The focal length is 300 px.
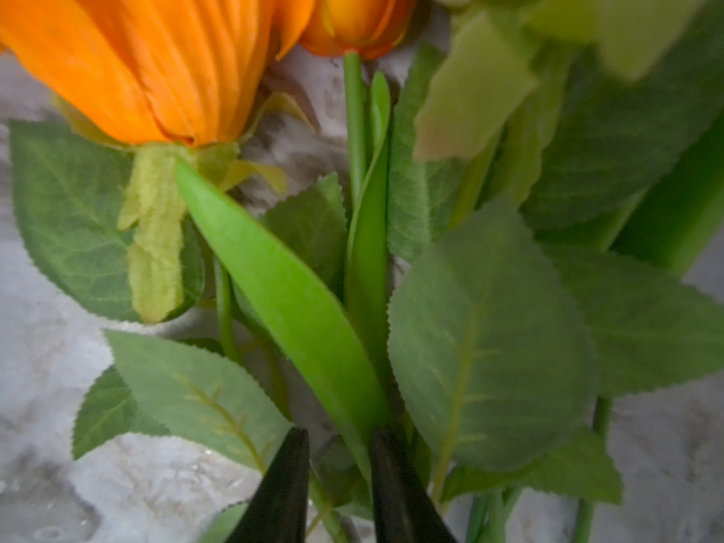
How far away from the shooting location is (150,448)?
0.097 m

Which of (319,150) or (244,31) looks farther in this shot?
(319,150)

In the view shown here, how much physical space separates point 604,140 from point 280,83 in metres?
0.081

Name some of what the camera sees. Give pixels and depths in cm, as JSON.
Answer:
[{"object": "orange rose", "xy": [140, 61], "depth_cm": 5.5}]

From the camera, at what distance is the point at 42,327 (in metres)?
0.086

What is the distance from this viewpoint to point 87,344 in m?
0.089

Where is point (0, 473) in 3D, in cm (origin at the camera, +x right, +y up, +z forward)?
(-11.5, -6.0, 8.9)

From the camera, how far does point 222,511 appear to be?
10.4cm

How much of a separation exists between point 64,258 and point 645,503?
0.221 meters

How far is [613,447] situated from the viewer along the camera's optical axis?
0.424 ft

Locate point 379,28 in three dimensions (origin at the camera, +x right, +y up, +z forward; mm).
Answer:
(4, 55, 75)

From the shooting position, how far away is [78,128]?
2.61 inches

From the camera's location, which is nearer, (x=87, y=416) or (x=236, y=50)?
(x=236, y=50)

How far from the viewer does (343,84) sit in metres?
0.092

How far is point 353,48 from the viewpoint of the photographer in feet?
0.260

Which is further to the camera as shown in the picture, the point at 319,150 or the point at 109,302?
the point at 319,150

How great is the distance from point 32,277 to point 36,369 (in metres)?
0.027
